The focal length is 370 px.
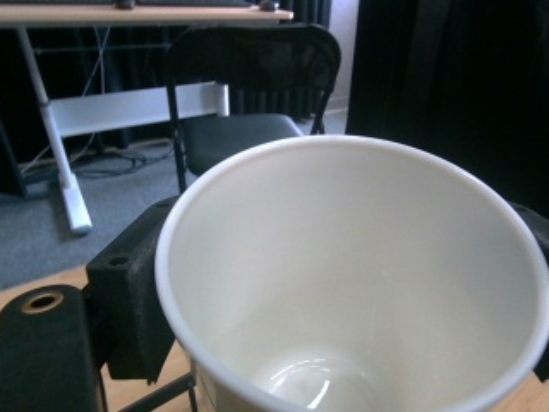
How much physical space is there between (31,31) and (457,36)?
1615 mm

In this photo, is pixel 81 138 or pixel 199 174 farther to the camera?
pixel 81 138

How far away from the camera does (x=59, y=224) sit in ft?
4.862

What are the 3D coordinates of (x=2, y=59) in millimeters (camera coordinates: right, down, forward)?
(-1059, -574, 1524)

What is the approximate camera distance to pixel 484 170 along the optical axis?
1.251m

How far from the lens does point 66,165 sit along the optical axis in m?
1.606

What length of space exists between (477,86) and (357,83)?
0.413 meters

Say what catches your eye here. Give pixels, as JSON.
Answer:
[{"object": "cup", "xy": [352, 284]}]

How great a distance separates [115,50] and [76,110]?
0.350 metres

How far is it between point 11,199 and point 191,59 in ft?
3.923

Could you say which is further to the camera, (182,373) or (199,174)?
(199,174)

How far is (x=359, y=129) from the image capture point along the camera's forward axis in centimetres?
144.4

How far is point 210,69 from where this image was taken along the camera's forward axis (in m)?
0.916

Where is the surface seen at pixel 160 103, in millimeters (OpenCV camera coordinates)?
(-517, -466, 1737)

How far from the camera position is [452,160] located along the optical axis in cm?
135.8

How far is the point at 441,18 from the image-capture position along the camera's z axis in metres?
1.188

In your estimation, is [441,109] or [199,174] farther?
[441,109]

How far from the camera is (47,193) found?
1.671m
